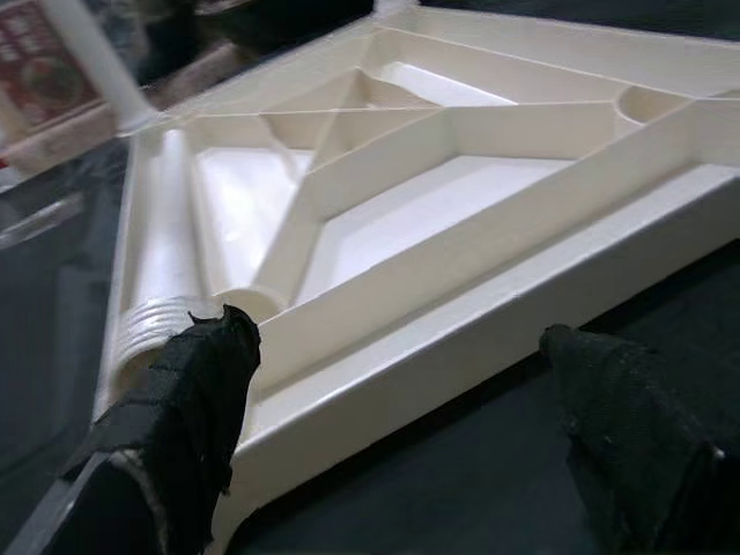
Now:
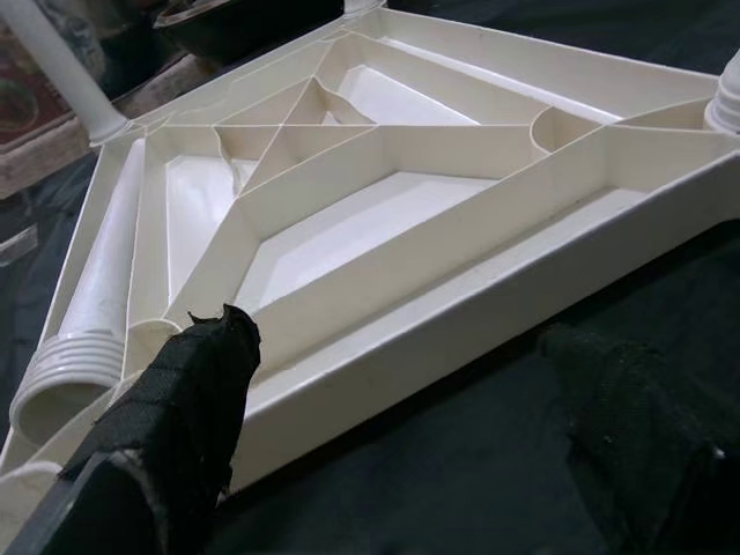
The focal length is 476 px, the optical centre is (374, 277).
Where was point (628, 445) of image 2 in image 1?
on the gripper
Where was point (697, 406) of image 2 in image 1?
on the gripper
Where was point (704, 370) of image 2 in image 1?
out of view
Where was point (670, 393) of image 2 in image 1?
on the gripper
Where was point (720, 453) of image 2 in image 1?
on the gripper
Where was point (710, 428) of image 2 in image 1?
on the gripper
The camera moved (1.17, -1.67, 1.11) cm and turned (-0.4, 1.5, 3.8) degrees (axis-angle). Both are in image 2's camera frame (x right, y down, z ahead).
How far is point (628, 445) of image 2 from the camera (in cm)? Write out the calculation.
Match in image 1: it moves with the camera, so can't triangulate
Estimated depth ≈ 7.2 cm
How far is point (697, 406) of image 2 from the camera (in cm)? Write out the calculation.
Match in image 1: it moves with the camera, so can't triangulate
Estimated depth ≈ 6.3 cm
